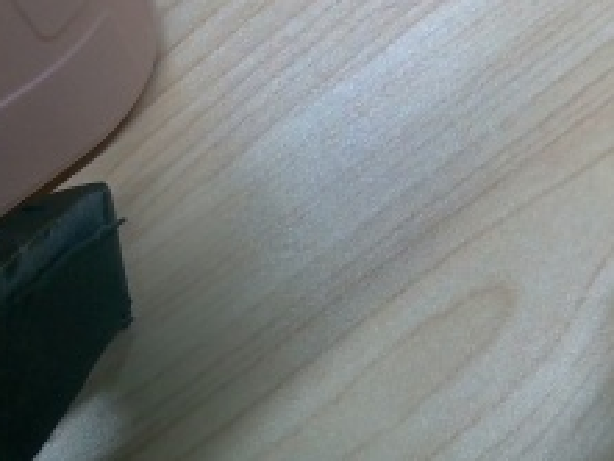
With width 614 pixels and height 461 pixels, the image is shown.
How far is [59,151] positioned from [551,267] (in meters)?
0.083

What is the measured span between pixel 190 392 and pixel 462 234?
2.00 inches

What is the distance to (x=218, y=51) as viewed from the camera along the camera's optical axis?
0.389 ft

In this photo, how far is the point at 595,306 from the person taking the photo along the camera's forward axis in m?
0.094

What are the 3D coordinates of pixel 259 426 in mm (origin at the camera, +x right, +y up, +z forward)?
(-7, -30, 94)

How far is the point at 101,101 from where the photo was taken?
0.101m

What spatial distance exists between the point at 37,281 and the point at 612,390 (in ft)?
0.267

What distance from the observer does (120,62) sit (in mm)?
102

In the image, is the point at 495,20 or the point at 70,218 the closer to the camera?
the point at 70,218

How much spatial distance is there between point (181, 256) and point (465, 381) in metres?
0.051

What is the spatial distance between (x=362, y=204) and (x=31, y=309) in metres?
0.054

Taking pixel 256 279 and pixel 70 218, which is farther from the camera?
pixel 256 279

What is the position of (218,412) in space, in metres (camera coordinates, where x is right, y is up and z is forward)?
(-0.013, -0.028, 0.095)

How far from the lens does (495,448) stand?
88 mm

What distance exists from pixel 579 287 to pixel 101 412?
0.257 feet

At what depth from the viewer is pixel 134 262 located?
105mm

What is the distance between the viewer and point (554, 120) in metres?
0.106

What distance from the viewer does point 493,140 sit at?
0.106m

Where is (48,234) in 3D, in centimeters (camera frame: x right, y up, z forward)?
(-3.0, 0.0, 7.4)

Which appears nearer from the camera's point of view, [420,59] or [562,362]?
[562,362]

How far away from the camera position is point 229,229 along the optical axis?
105 mm
